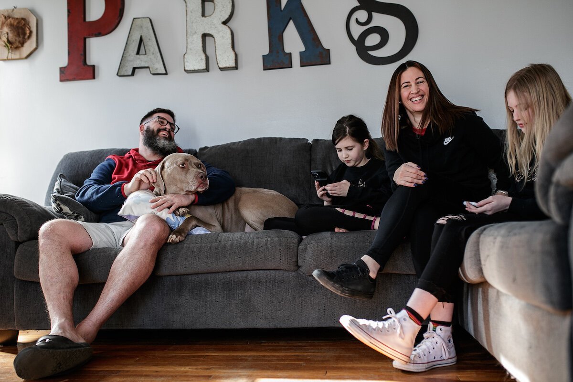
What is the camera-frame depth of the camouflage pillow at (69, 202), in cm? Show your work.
Opposite edges: (53, 186), (97, 220)
True span parallel to the image plane: about 27.4 cm
Span in the image = sqrt((97 - 53)^2 + (220 - 186)^2) = 56 px
Focal length: about 470 px
Distance = focal length * true span / span in the image = 470 * 27.4 / 56 = 230.0 cm
